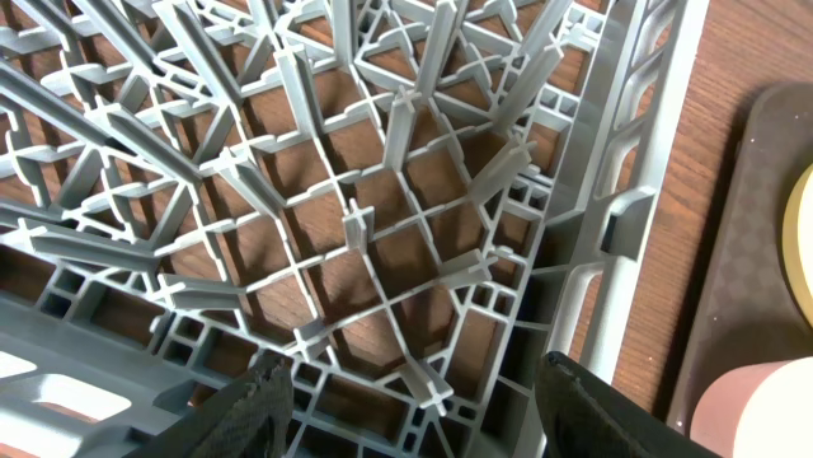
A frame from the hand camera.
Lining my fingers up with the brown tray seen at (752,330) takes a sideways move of 223 mm to the right.
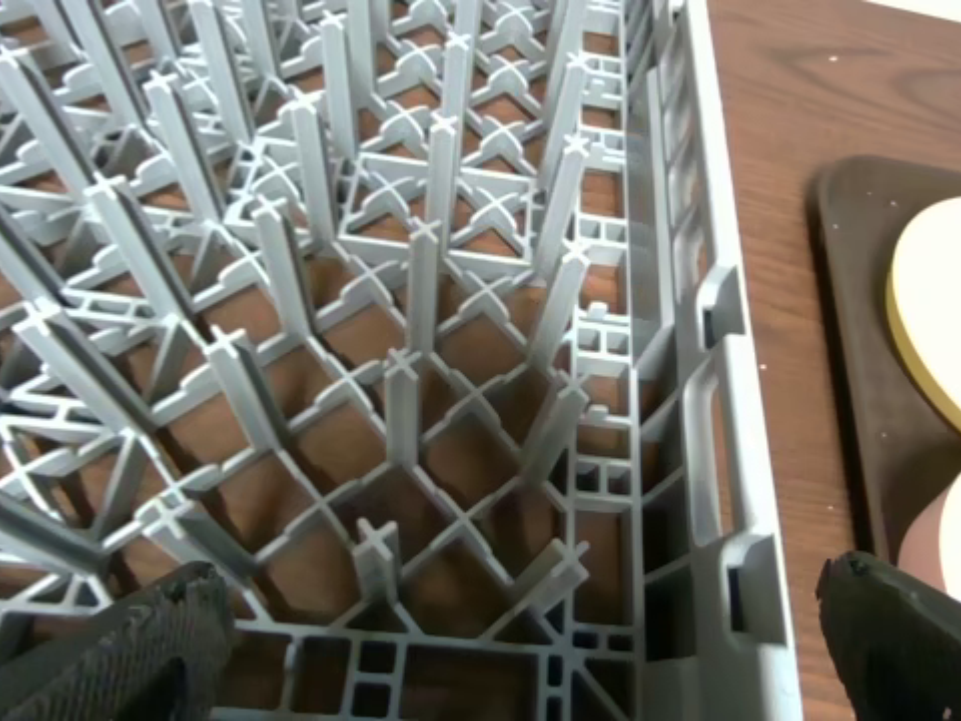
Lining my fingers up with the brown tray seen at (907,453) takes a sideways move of 190 mm to the right.
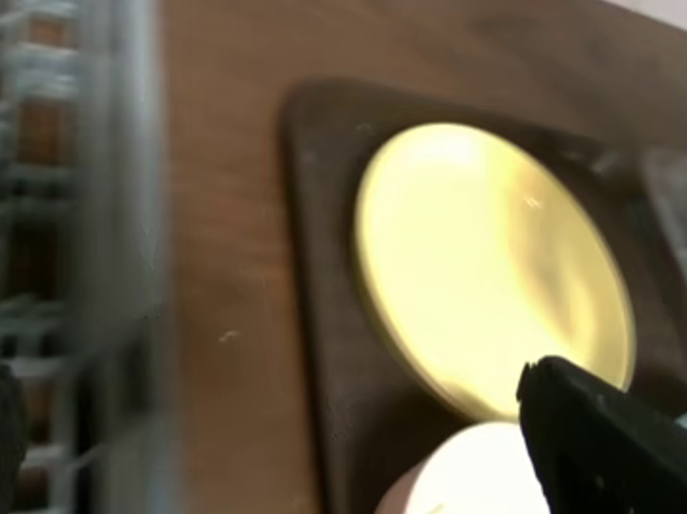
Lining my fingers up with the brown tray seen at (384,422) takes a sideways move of 55 mm to the right.
